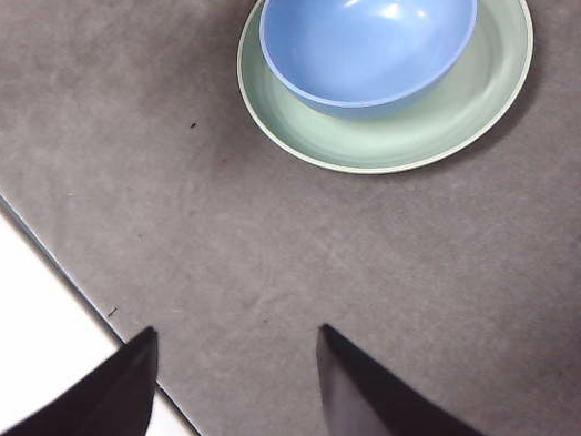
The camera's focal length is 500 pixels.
Q1. What two moves in the plane at right angles to the fingers would put the TCP in line with the bowl @ (367, 26)? No need to be exact.
A1. right: 10 centimetres, then up: 7 centimetres

Q2. What distance separates the bowl @ (367, 26) from the camera? No need to be exact.
A2. 38 centimetres

